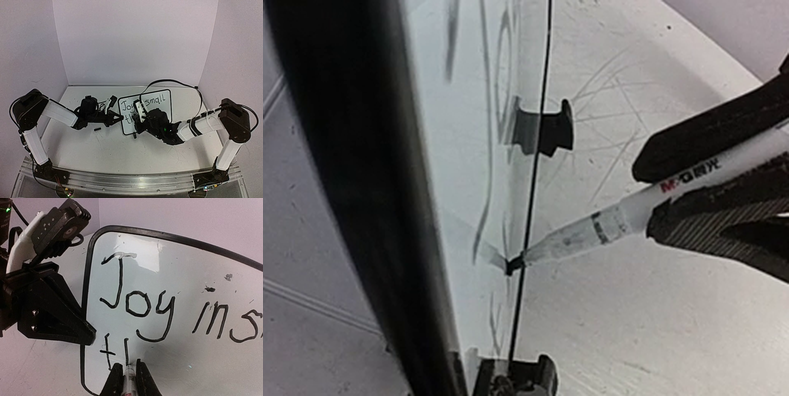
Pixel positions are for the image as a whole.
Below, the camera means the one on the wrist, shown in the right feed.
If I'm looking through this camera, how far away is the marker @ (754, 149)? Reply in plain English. It's 10.3 cm away.
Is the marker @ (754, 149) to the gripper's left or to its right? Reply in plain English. Hmm, right.
